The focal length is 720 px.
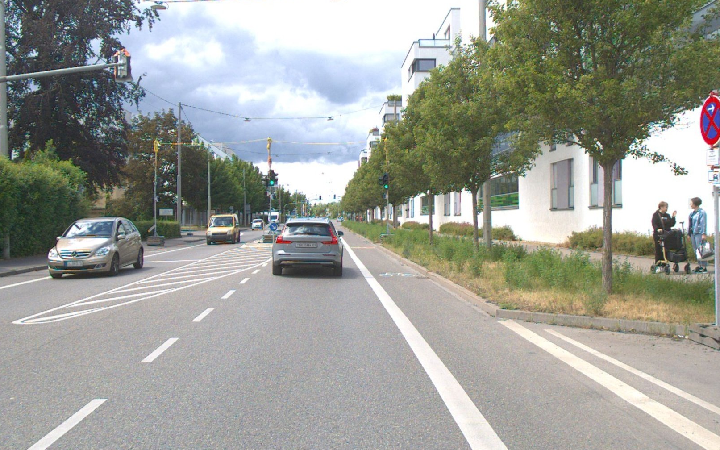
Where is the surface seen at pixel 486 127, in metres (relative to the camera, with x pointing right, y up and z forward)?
(3.63, 2.66, 20.77)

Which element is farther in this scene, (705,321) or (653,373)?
(705,321)

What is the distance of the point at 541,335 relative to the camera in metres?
9.66

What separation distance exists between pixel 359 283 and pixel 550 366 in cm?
948

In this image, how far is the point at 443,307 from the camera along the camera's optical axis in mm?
12561

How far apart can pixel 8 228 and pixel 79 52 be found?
21.8 metres

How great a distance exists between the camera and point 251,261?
80.5ft

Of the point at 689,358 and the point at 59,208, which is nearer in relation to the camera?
the point at 689,358

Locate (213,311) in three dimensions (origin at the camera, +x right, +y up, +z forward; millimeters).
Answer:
(-2374, -1342, 11633)

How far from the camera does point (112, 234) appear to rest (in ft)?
68.6

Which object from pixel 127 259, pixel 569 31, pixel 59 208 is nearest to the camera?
pixel 569 31

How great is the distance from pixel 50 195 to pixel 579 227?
75.7 feet

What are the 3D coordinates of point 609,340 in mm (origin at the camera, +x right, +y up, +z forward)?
(3156, -1392, 9221)

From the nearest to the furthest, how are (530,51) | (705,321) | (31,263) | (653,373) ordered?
(653,373) < (705,321) < (530,51) < (31,263)

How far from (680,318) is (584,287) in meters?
2.68

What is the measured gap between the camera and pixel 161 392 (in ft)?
20.8

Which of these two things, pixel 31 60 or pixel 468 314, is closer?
pixel 468 314

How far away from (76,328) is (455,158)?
512 inches

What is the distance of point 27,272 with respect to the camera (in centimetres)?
2230

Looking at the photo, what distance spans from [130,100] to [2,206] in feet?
81.9

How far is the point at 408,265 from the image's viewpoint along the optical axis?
23.3 metres

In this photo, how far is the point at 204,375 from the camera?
6944mm

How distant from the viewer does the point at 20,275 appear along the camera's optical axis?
70.3ft
